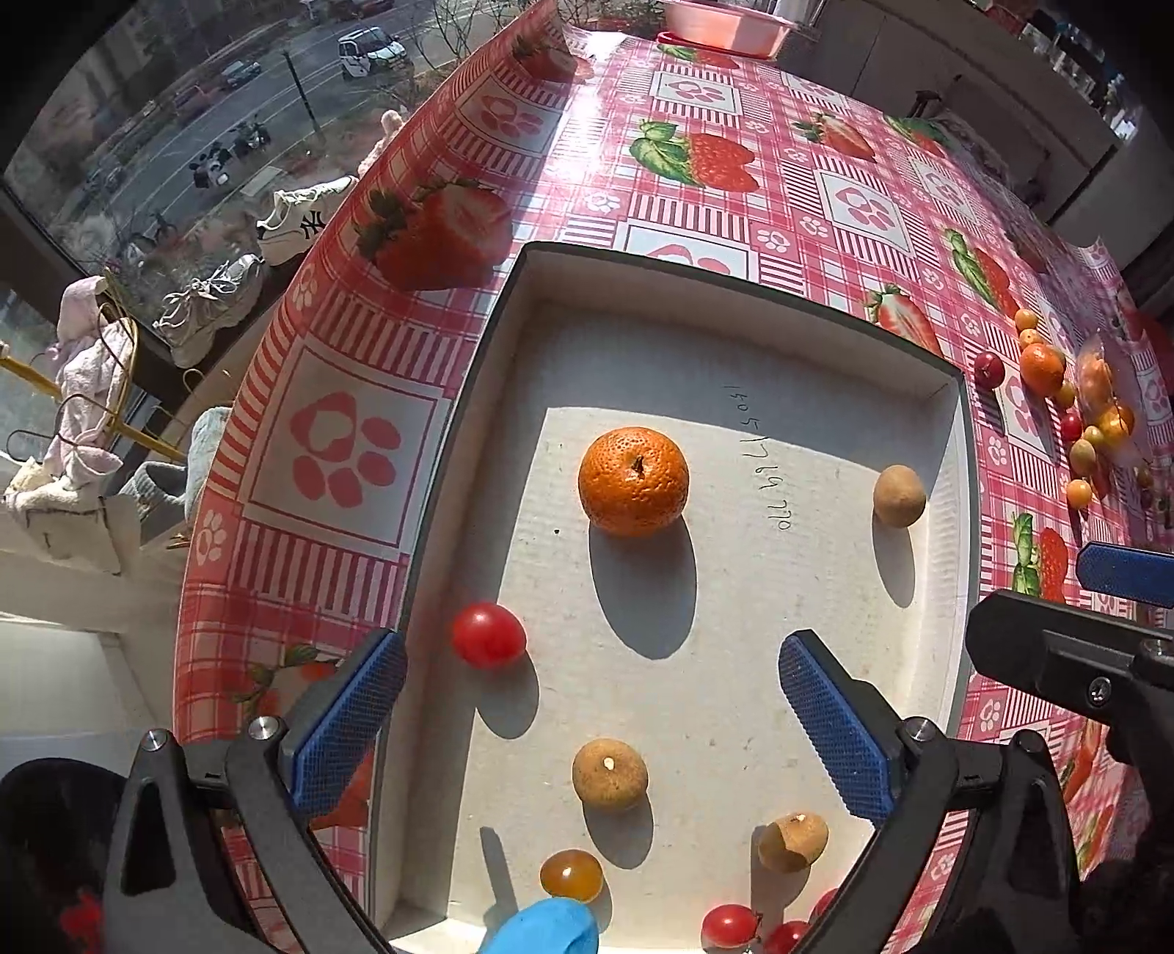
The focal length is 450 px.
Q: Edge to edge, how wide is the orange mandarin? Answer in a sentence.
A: It measures about 4 centimeters.
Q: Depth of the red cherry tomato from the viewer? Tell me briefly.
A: Maybe 14 centimeters.
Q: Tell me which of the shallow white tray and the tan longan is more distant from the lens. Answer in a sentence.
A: It's the shallow white tray.
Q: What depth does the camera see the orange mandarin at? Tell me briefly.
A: Roughly 14 centimeters.
